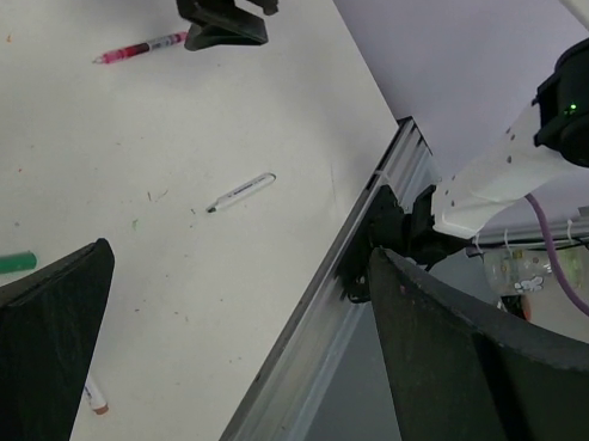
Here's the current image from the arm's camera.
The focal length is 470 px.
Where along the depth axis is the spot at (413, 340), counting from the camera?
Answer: 0.110 m
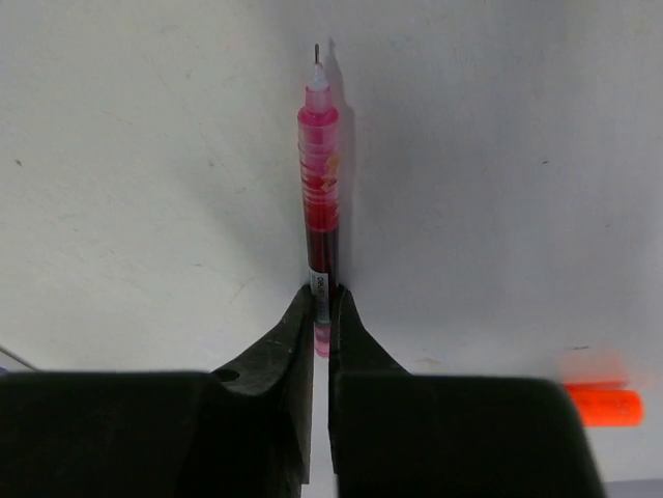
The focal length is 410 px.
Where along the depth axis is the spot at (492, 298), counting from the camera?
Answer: 0.150 m
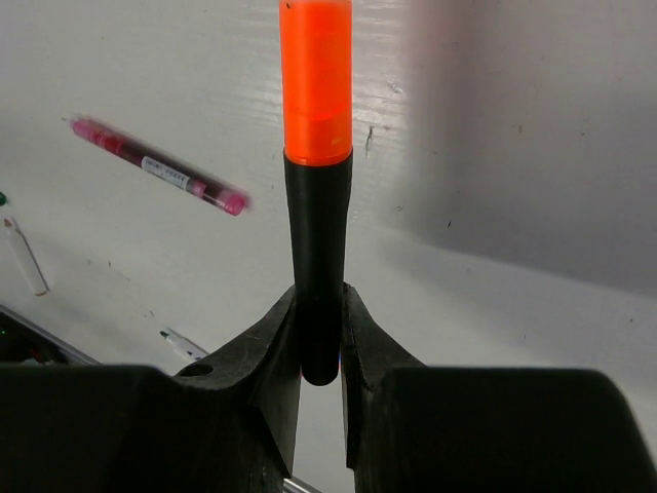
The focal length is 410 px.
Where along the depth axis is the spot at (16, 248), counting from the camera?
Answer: 0.395 m
